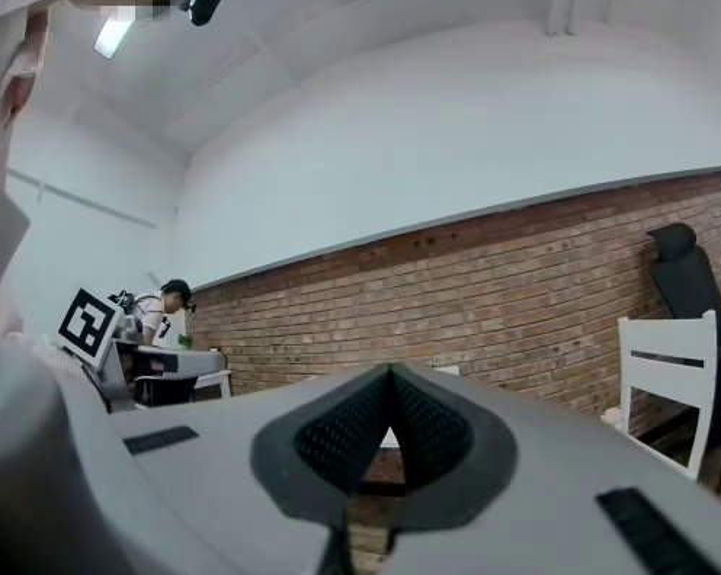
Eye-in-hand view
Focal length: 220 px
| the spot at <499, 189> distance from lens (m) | 0.78 |
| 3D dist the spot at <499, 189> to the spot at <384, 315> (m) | 0.82 |
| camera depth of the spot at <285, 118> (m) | 1.44 |
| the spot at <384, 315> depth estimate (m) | 1.11 |
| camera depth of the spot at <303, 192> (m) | 1.25 |
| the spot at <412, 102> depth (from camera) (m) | 0.99 |
